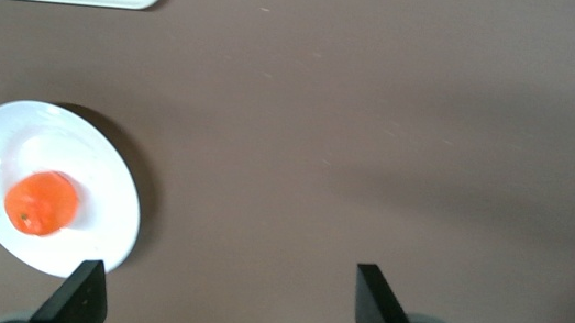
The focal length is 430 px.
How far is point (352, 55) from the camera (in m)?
0.403
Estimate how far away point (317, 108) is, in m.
0.426
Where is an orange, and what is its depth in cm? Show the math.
Location: (43, 201)
Endpoints: (28, 177), (56, 231)
Span in the image = √((56 − 28)² + (231 − 177)²) = 61 px
Actual span ≈ 6.8 cm
Depth = focal length × actual span ÷ span in the image = 430 × 6.8 ÷ 61 = 47.9 cm
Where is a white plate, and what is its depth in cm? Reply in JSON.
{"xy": [21, 138], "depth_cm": 50.2}
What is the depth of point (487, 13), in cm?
36.8
